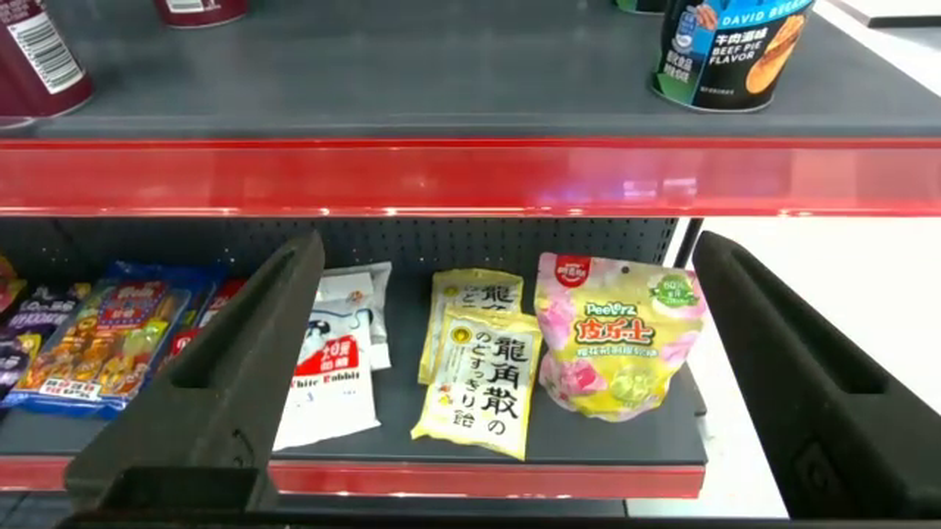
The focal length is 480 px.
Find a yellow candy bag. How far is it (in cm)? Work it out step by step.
Location: (619, 307)
Opposite edges: (542, 331), (688, 350)
Size in the image = √((688 - 542)² + (350 - 331)²) = 147 px
Actual size ≈ 15.3 cm
Depth = focal length · actual size / size in the image = 480 · 15.3 / 147 = 50.0 cm
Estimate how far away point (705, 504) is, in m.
0.981
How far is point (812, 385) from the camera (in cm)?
8.1
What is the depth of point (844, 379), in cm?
8.3
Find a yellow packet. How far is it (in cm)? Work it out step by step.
Location: (475, 412)
Opposite edges: (437, 370), (532, 388)
Size in the image = √((532 - 437)² + (388 - 370)²) = 97 px
Actual size ≈ 11.9 cm
Depth = focal length · actual size / size in the image = 480 · 11.9 / 97 = 58.9 cm
